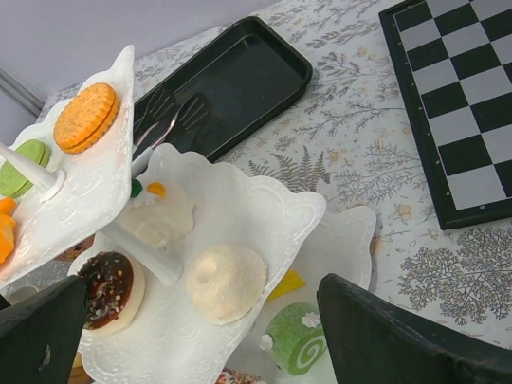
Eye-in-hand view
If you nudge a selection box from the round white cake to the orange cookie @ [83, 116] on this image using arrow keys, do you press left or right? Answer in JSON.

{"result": "left"}

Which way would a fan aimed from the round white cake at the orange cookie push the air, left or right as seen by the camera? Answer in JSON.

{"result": "left"}

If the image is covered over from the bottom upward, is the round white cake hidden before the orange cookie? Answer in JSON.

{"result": "yes"}

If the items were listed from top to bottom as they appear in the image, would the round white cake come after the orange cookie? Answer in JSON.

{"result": "yes"}

